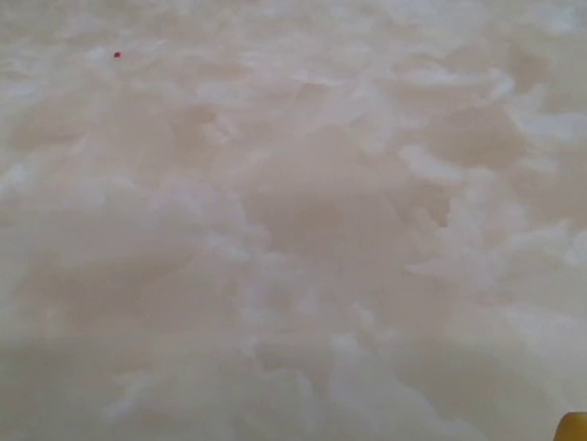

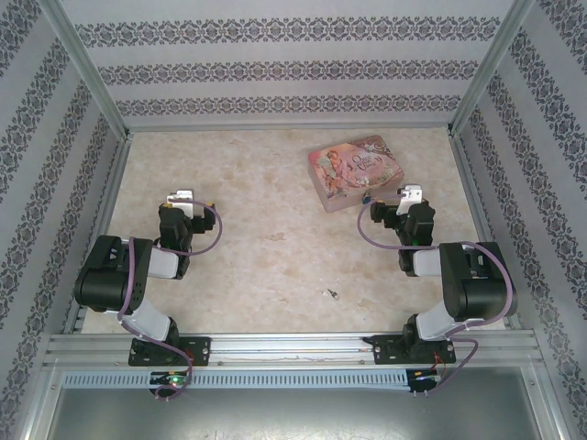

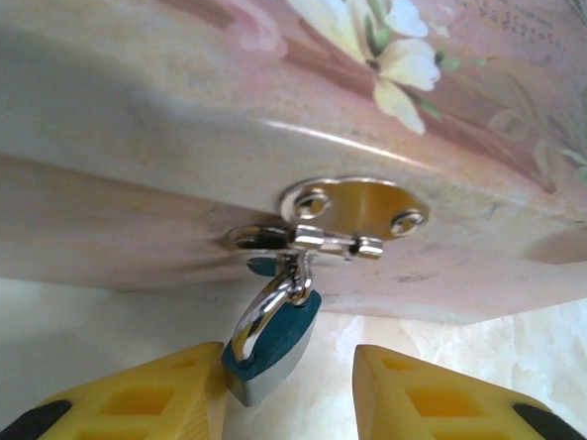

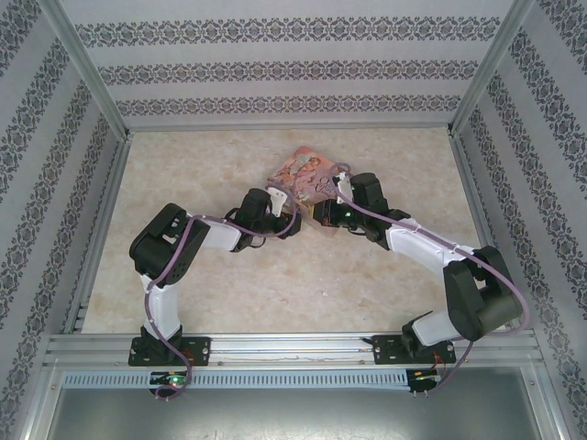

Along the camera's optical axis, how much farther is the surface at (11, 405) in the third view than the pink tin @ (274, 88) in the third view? Looks like 0.040 m.
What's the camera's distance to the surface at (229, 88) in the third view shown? Maybe 0.043 m.
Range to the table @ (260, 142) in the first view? Its depth is about 0.245 m.
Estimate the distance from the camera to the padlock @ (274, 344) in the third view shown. Roughly 0.076 m.
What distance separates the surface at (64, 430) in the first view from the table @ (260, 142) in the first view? 0.128 m
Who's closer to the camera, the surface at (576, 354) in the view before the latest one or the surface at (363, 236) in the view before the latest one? The surface at (363, 236) in the view before the latest one is closer to the camera.
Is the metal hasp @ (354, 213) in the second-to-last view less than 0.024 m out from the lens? no
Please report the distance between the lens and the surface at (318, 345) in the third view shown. Roughly 0.127 m from the viewpoint.
